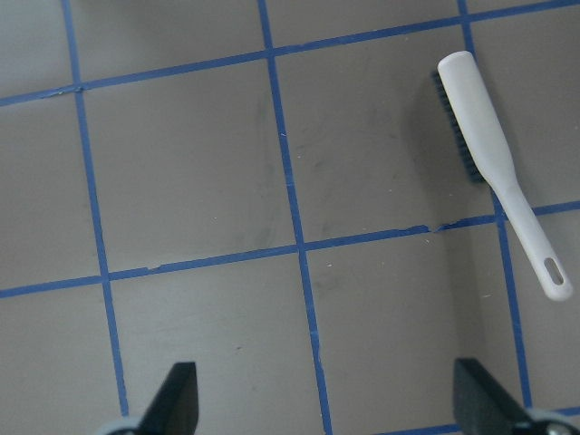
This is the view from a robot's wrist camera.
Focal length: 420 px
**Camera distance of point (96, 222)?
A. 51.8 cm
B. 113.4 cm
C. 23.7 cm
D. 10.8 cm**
A. 51.8 cm

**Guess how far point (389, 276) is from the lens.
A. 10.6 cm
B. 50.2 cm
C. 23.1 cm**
B. 50.2 cm

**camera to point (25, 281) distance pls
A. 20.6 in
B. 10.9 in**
A. 20.6 in

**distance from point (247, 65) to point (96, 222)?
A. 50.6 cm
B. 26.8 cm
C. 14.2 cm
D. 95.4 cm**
B. 26.8 cm

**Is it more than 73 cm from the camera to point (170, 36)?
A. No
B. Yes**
A. No

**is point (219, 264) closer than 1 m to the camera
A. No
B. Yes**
B. Yes

